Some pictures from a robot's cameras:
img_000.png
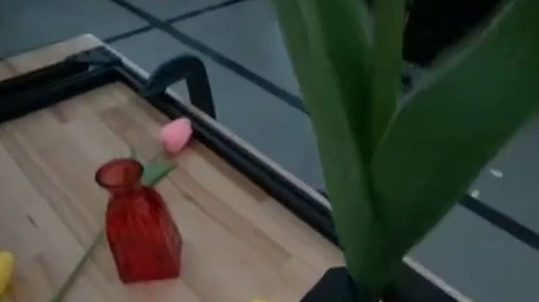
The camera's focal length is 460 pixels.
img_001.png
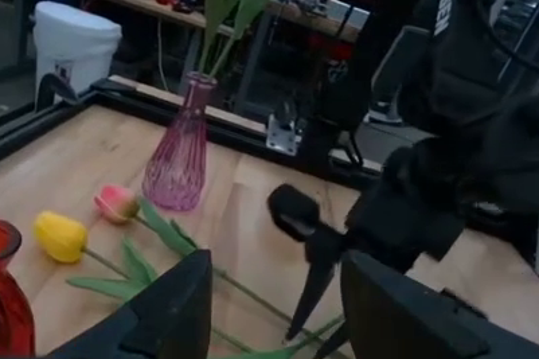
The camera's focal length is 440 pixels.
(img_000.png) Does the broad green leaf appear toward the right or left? right
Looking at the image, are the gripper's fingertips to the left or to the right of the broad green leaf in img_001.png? right
